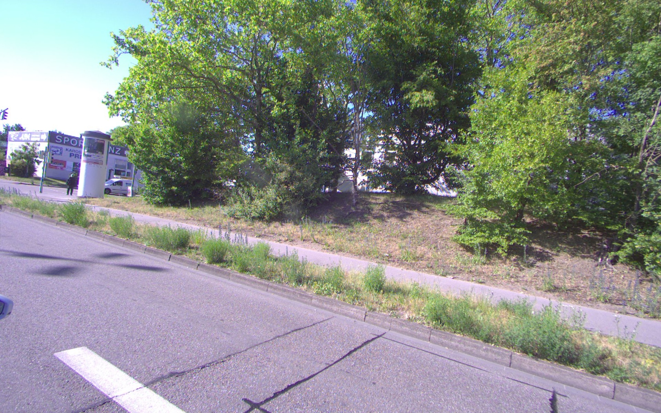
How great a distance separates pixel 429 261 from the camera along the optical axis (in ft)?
31.5

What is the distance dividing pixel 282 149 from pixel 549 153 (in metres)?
9.91

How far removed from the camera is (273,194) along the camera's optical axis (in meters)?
13.6

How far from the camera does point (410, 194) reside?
15211 mm

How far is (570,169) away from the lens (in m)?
9.30

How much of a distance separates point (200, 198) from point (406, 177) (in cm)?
1057

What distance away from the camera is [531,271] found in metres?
8.66

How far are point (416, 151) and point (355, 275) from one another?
9.43 meters

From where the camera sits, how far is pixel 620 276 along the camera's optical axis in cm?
825

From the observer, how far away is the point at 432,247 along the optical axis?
414 inches

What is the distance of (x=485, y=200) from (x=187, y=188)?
13759 millimetres

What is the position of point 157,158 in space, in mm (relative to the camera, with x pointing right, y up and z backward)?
(-8577, 2705, -16727)

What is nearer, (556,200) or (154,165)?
(556,200)

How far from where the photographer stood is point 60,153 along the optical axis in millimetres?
46538

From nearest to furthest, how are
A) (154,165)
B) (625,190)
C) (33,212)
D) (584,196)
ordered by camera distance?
(625,190) < (584,196) < (33,212) < (154,165)

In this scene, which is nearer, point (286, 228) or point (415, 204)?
point (286, 228)

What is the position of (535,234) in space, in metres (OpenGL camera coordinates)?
(6.29, -0.56, -10.48)

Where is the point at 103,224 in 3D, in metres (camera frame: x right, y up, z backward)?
(-6.71, -0.24, -9.98)

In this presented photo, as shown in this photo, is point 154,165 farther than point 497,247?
Yes

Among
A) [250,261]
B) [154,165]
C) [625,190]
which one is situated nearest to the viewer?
[250,261]

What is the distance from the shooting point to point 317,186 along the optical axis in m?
14.7

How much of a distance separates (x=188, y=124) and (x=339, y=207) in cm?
908

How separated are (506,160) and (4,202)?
19.2 metres
